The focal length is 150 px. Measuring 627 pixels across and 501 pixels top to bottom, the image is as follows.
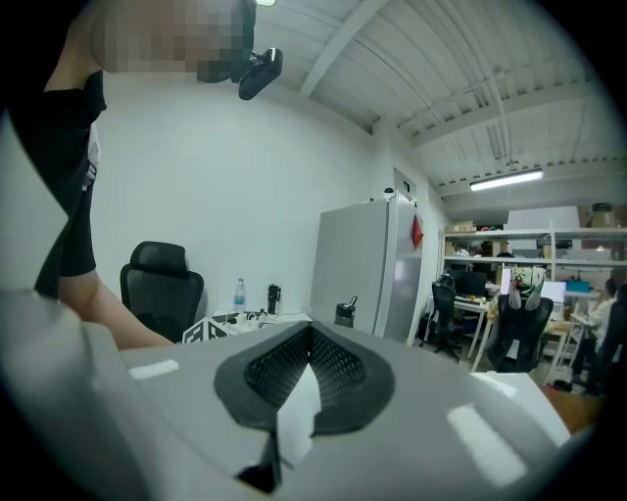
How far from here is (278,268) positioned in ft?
3.285

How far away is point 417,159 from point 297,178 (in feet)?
5.772

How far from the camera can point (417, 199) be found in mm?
1469

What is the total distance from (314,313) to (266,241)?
0.585m

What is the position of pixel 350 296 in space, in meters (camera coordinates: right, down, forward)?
(0.203, 0.250, 0.744)

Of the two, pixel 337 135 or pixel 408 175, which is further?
pixel 408 175

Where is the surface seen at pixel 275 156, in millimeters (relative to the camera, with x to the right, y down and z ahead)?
(-267, -690, 976)

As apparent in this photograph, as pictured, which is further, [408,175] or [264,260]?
[408,175]

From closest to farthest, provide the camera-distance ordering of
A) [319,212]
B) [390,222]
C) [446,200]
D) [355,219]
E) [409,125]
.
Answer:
[390,222] < [355,219] < [319,212] < [409,125] < [446,200]

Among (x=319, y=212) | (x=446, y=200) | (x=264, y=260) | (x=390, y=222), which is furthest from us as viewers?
(x=446, y=200)

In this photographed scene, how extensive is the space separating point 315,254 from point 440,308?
1861 millimetres

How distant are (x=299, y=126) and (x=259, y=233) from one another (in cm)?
98.5

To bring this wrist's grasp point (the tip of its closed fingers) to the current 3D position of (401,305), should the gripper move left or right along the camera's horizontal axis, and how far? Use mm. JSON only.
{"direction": "right", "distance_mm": 465}

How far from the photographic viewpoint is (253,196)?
91.9cm

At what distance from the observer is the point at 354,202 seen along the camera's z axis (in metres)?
1.297

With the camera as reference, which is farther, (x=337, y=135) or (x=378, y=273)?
(x=337, y=135)

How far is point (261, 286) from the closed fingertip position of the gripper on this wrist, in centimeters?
92.7

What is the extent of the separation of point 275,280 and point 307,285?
9.59 inches

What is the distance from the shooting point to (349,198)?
1.272m

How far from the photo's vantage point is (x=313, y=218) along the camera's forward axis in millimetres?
1113

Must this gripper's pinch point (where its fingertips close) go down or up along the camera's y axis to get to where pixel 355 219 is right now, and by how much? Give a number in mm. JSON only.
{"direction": "up", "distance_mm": 212}

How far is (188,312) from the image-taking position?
645 millimetres

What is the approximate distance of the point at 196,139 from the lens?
721 mm

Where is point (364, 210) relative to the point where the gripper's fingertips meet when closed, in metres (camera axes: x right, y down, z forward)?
(0.286, -0.252, 0.630)

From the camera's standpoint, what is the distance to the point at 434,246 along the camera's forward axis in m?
2.147

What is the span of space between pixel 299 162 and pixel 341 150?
19.66 inches

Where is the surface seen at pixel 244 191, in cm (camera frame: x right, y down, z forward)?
(-44.6, -38.1, 89.3)
